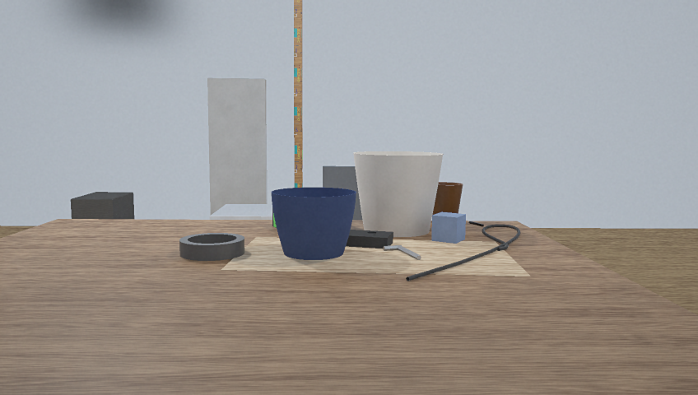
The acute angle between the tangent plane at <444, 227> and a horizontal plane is 90°.
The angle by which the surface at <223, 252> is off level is 90°.
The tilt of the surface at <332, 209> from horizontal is 83°.
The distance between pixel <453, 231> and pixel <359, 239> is 0.170 m.
